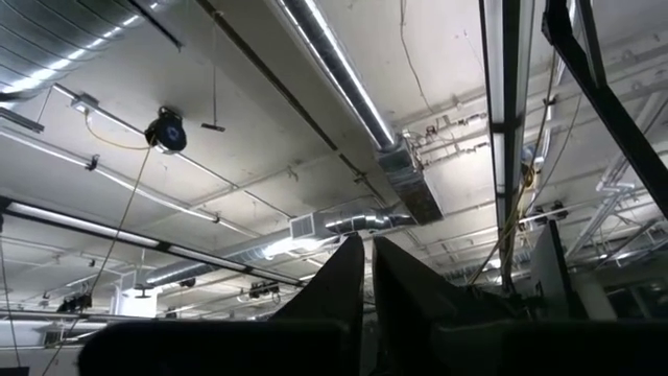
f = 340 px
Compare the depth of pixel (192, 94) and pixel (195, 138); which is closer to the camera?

pixel (192, 94)

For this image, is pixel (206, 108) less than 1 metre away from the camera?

Nope.

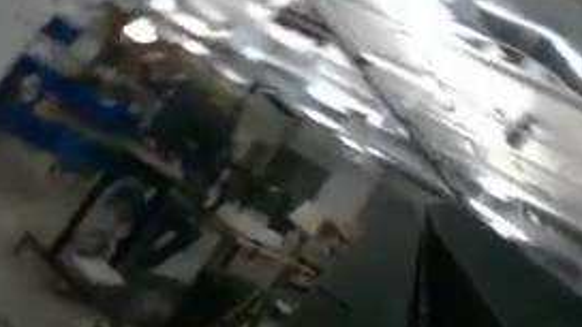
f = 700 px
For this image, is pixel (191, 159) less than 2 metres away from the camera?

Nope.

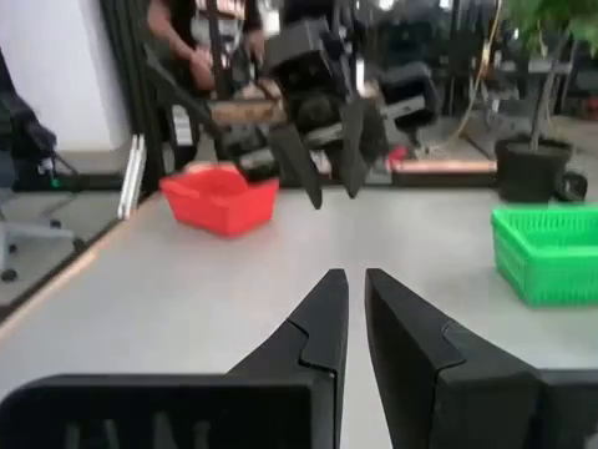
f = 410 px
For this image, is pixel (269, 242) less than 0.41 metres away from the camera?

Nope.

